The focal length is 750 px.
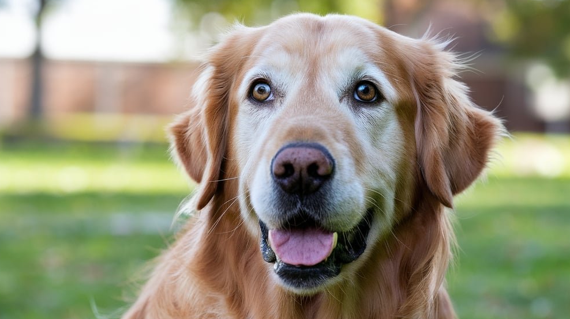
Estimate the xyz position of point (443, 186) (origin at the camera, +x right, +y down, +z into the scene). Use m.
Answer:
(0.67, 0.11, 3.19)

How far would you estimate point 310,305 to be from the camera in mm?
3147

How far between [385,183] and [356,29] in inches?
28.2

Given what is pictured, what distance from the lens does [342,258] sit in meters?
2.97

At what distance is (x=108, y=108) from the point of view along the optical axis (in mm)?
33091

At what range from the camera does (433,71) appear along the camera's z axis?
11.4 ft

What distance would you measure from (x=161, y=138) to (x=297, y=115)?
24.3m

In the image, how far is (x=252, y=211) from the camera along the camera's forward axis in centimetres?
308

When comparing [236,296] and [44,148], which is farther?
[44,148]

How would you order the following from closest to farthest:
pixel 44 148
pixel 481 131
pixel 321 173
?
pixel 321 173
pixel 481 131
pixel 44 148

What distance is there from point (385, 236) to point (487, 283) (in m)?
3.95

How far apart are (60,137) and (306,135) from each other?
909 inches

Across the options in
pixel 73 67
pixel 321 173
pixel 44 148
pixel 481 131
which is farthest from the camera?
pixel 73 67

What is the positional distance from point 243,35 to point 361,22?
574 mm

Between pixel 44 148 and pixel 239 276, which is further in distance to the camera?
pixel 44 148

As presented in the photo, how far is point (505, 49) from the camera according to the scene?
130 feet

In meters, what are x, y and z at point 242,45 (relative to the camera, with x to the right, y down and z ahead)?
(-0.20, -0.53, 3.53)

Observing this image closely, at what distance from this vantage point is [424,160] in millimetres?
3295

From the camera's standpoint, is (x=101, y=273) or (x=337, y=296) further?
(x=101, y=273)

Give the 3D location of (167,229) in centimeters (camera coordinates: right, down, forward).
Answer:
(-135, 80, 863)

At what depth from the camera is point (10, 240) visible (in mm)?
8294

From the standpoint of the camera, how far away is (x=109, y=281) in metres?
6.66

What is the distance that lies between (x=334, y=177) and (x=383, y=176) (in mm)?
363
